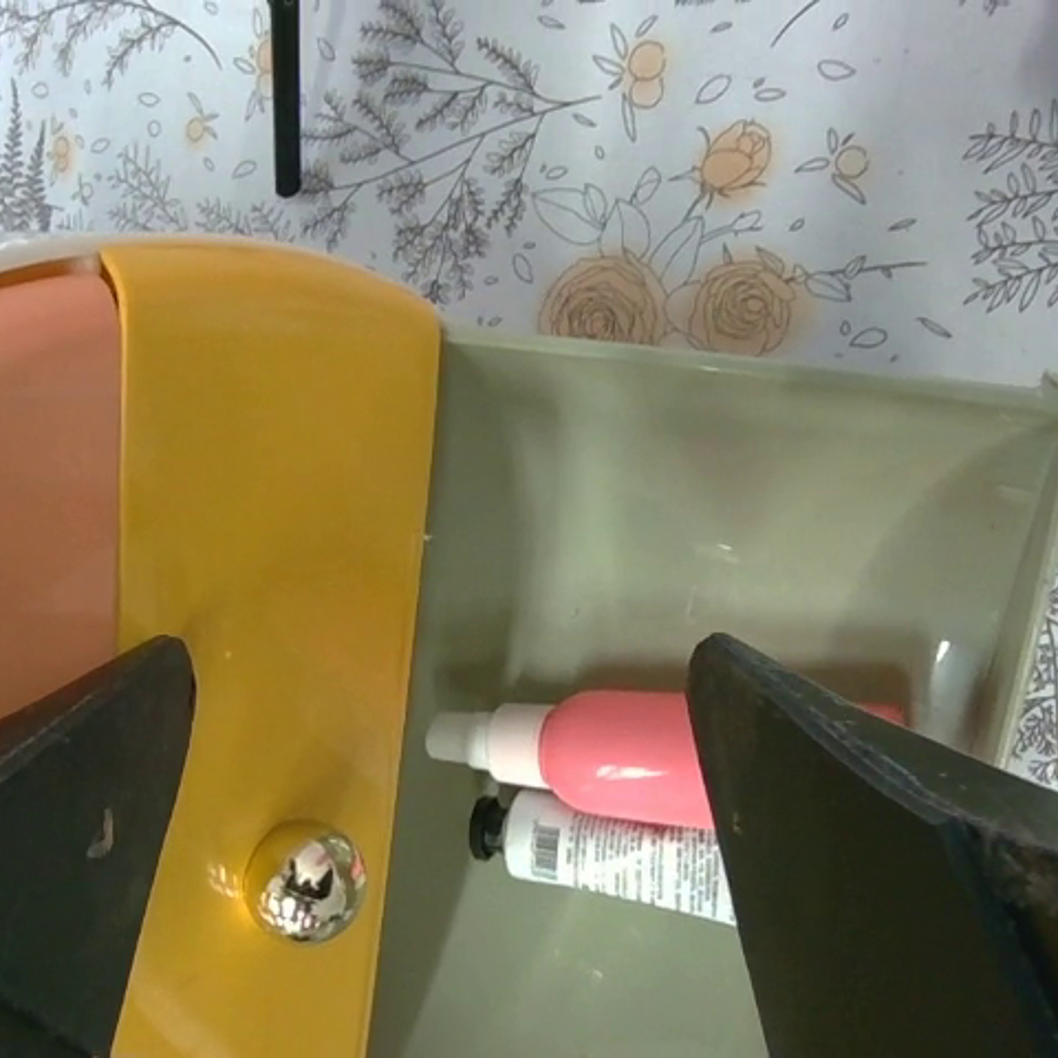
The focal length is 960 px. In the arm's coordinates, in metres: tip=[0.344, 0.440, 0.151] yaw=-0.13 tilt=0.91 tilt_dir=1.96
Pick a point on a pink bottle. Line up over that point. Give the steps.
Pink bottle: at (600, 748)
Going straight down, the gripper lands at: (706, 558)
Gap right in the picture ≈ -0.015 m
Gap up in the picture ≈ -0.046 m
Picture right, in the arm's axes = (cos(yaw), sin(yaw)) = (cos(-0.13), sin(-0.13)) = (0.992, -0.130)
Picture up, in the arm's axes = (-sin(yaw), cos(yaw)) = (0.130, 0.992)
Move = gap right × picture right + gap up × picture up = -0.015 × (0.992, -0.130) + (-0.046) × (0.130, 0.992) = (-0.021, -0.044) m
New position = tip + move = (0.344, 0.440) + (-0.021, -0.044) = (0.323, 0.396) m
Length of the move = √((-0.021)² + (-0.044)²) = 0.049 m
Lined up before moving (within 0.02 m)? 0.049 ≥ 0.02, so no
